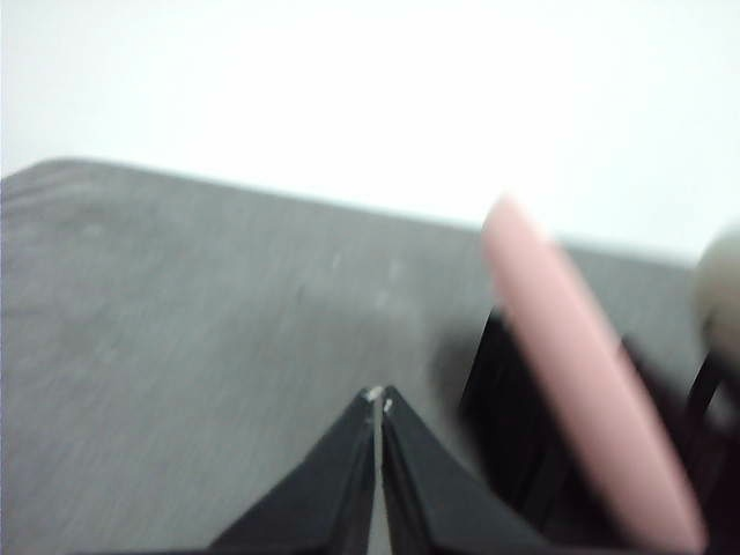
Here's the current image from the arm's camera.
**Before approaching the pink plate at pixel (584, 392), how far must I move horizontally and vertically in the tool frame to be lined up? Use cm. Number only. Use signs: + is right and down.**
7.9, 4.3

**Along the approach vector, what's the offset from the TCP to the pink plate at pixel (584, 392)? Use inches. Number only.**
2.8

